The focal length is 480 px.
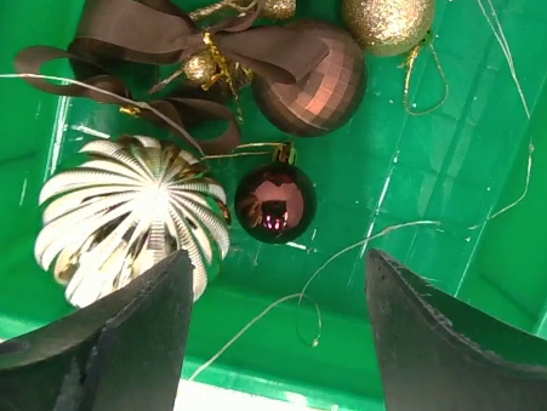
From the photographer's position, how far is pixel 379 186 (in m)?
0.234

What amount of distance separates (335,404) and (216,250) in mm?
81

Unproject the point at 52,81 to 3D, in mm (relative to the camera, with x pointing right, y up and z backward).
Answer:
(-84, 47, -181)

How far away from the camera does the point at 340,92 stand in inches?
7.12

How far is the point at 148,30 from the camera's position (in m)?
0.186

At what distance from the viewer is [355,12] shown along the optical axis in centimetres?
18.8

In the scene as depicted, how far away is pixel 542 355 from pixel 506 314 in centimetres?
16.2

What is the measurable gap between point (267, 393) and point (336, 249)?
8.1 centimetres

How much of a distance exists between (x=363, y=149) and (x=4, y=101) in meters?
0.153

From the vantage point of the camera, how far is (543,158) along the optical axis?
8.38 inches

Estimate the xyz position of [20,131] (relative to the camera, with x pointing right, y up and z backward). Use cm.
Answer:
(-10.2, 3.0, -19.1)

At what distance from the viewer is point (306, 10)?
0.695 ft

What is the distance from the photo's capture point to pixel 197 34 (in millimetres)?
187

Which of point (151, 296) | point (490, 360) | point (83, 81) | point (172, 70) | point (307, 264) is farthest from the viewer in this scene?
point (307, 264)

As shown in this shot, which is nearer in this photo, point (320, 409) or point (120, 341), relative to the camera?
point (120, 341)

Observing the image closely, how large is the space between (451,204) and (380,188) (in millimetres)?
38

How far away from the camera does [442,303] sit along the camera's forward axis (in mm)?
96

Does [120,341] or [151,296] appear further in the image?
[151,296]

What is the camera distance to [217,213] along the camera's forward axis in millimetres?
182

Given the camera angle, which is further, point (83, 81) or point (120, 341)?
point (83, 81)

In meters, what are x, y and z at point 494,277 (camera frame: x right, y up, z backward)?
(0.107, -0.035, -0.227)

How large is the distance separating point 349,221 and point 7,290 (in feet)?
0.509

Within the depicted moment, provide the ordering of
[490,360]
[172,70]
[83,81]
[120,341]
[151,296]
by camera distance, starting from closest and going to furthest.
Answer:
[490,360], [120,341], [151,296], [83,81], [172,70]
